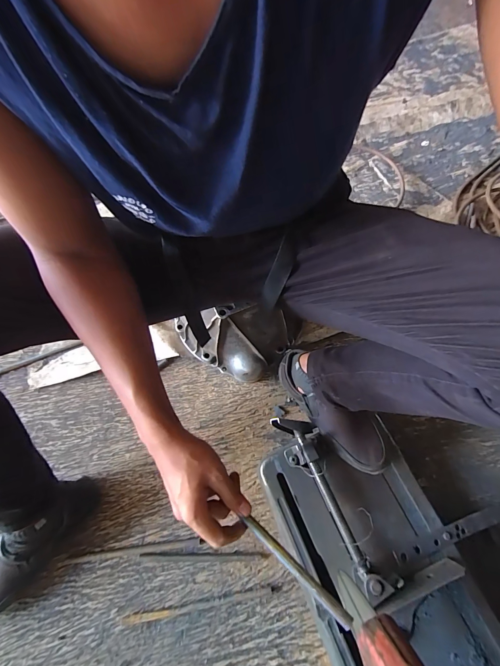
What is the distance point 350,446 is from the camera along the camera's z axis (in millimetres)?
508

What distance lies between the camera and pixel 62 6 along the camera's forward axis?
138 mm

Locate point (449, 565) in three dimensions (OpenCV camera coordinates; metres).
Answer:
(0.298, 0.348, 0.445)

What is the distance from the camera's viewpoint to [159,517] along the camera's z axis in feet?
1.89

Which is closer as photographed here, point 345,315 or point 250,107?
point 250,107

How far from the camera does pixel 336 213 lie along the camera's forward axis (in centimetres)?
39.2

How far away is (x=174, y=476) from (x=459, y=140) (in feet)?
4.17

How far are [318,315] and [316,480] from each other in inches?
11.74

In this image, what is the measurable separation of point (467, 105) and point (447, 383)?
4.017 feet

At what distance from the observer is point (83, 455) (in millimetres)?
625

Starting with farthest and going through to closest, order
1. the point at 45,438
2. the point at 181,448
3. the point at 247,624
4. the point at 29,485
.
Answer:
1. the point at 45,438
2. the point at 247,624
3. the point at 29,485
4. the point at 181,448

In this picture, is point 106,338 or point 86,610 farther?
point 86,610

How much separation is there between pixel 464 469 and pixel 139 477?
65.2 centimetres

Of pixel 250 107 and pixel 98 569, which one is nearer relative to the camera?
pixel 250 107

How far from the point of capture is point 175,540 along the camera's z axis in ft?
1.83

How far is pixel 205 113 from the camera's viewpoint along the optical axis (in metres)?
0.19

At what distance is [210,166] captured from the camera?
220 millimetres

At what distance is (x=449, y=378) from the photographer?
303 mm

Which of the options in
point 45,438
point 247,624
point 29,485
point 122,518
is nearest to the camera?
point 29,485

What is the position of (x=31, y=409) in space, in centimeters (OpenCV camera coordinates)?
(-48.7, 17.0, 66.1)

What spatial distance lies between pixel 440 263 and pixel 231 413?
0.50 metres

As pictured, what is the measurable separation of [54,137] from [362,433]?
546 millimetres

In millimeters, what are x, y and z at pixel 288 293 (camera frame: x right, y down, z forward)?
(49, -50, 382)
